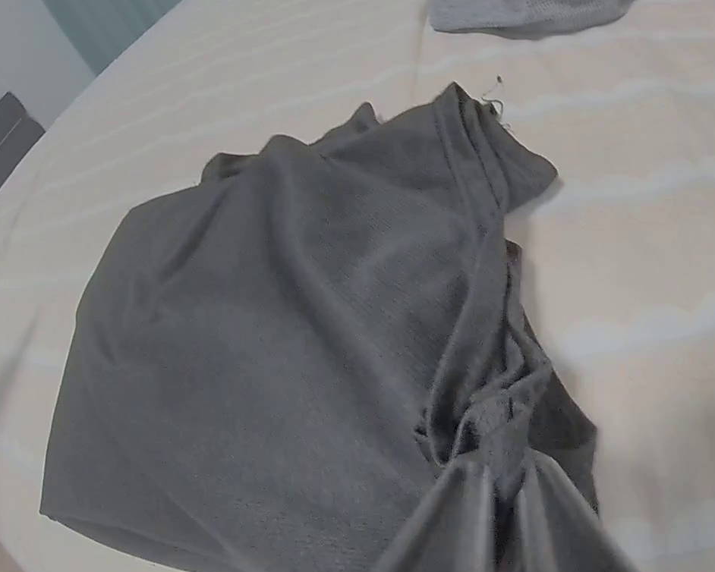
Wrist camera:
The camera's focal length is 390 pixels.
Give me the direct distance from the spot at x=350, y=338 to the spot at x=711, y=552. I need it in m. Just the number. 0.142
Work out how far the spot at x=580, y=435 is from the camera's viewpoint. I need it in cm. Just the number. 10.7
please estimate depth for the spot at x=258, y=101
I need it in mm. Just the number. 357
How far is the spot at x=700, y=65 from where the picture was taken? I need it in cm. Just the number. 16.8
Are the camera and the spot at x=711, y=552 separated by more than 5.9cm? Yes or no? yes
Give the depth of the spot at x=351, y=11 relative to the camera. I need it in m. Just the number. 0.414
